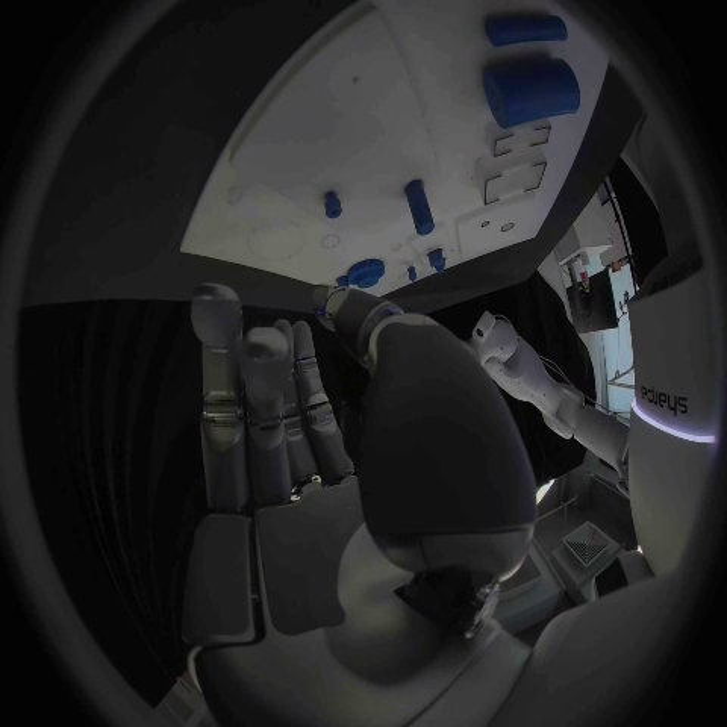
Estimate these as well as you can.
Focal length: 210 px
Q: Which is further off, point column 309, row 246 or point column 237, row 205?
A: point column 309, row 246
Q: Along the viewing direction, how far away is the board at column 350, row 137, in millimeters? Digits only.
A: 97
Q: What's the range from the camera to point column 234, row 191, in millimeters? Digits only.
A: 119
